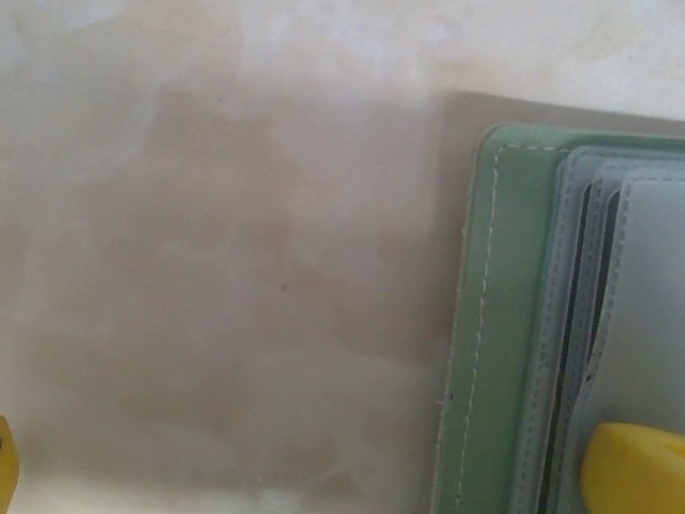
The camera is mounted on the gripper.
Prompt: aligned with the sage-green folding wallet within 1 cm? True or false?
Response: false

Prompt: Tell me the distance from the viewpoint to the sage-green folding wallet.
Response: 9.2 cm

